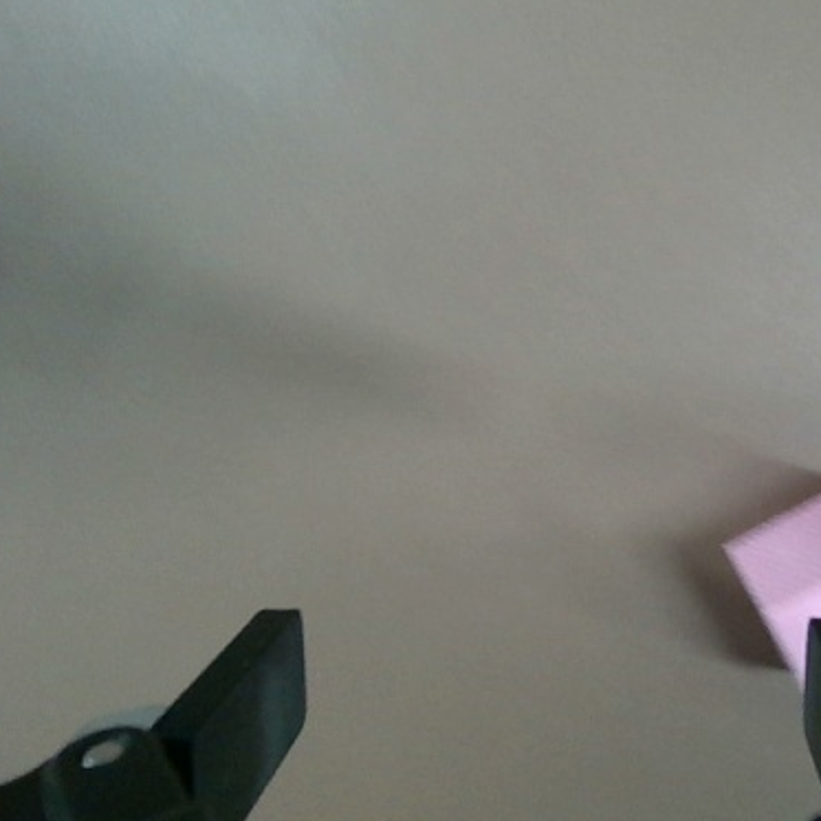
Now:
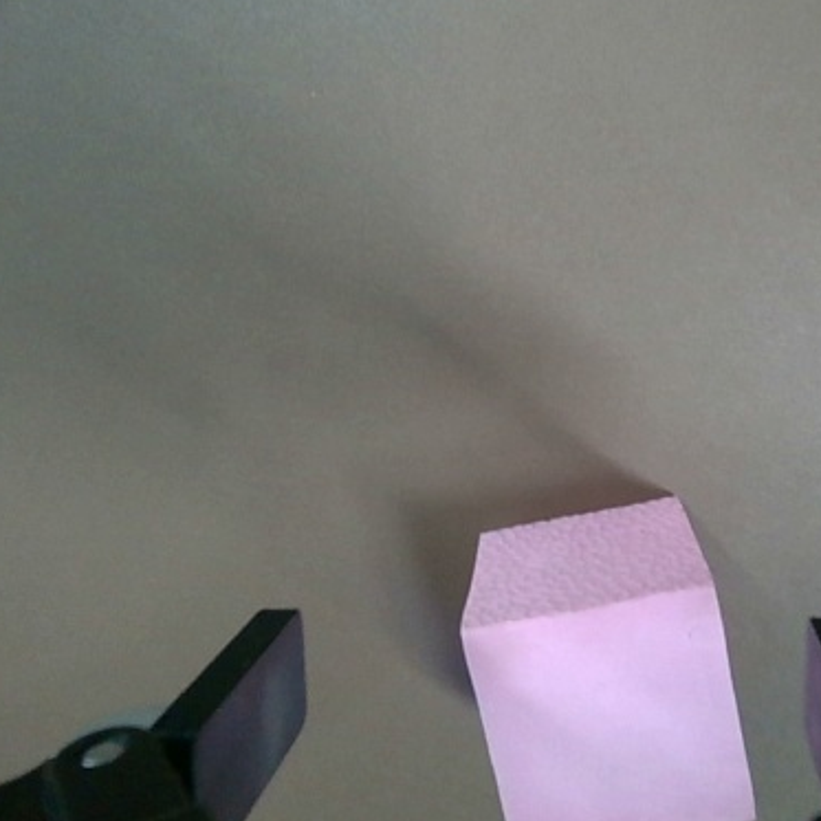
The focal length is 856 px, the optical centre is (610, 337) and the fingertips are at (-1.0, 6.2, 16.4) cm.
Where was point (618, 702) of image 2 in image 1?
out of view
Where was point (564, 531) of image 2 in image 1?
[788, 526]
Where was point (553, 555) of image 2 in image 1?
[791, 545]
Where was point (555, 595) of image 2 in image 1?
[811, 570]
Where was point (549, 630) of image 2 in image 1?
[820, 594]
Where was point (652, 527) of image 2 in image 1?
out of view
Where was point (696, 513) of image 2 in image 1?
out of view
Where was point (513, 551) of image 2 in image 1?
[759, 550]
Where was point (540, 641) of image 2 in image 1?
[818, 603]
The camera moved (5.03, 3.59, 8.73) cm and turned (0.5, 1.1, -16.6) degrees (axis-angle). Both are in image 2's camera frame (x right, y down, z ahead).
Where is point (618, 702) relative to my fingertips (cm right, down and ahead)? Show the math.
Same point in image 1: out of view, so can't triangulate
Depth by eye ~ 19.6 cm
Right of the camera = (x - centre x) * depth / focal length = (618 - 610) * 19.6 / 856 = 0.2 cm
Down from the camera = (y - centre y) * depth / focal length = (702 - 337) * 19.6 / 856 = 8.4 cm
From the fingertips = (right, down, depth) - fingertips = (0.2, 8.4, 19.6) - (-1.0, 6.2, 16.4) = (1.2, 2.2, 3.2) cm
Is that point where the fingertips would close? no
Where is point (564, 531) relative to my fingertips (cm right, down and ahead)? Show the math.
Same point in image 1: (788, 526)
Lens distortion: small
Without the rotation = (788, 526) rotated by (-0.5, -1.1, 16.6) degrees = (709, 574)
Shift in x = 709 - 564 = 145 px
Pixels from centre = 709 - 610 = 99 px
Depth = (focal length * move right - pixels from centre * move ahead) / shift = (856 * 5.03 - 99 * 8.73) / 145 = (4305.68 - 864.27) / 145 = 3441.41 / 145 = 23.7 cm
Right of the camera = (x - centre x) * depth / focal length = (564 - 610) * 23.7 / 856 = -1.3 cm
Down from the camera = (y - centre y) * depth / focal length = (531 - 337) * 23.7 / 856 = 5.4 cm
From the fingertips = (right, down, depth) - fingertips = (-1.3, 5.4, 23.7) - (-1.0, 6.2, 16.4) = (-0.3, -0.8, 7.3) cm
Is that point where the fingertips would close? no
